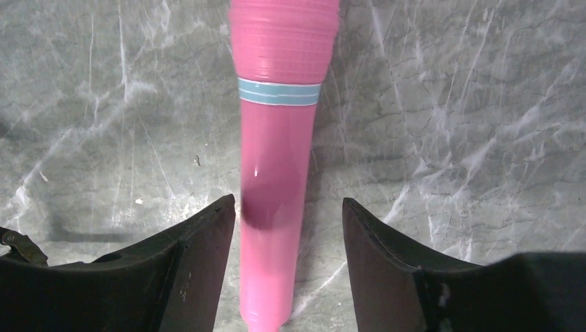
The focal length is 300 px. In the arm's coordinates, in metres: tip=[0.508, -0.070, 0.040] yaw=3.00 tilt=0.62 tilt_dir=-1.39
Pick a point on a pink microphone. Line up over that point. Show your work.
Pink microphone: at (283, 29)
Going straight down, the gripper lands at: (286, 202)
Error right in the image ≈ 0.004 m
Error up in the image ≈ 0.077 m
Image right, in the arm's axes = (cos(yaw), sin(yaw)) = (cos(3.00), sin(3.00)) = (-0.990, 0.141)
Image up, in the arm's axes = (-sin(yaw), cos(yaw)) = (-0.141, -0.990)
Move = error right × image right + error up × image up = 0.004 × (-0.990, 0.141) + 0.077 × (-0.141, -0.990) = (-0.015, -0.076) m
New position = tip + move = (0.508, -0.070) + (-0.015, -0.076) = (0.493, -0.146) m
Length of the move = √((-0.015)² + (-0.076)²) = 0.077 m
Lined up already (within 0.02 m)? 0.077 ≥ 0.02, so no
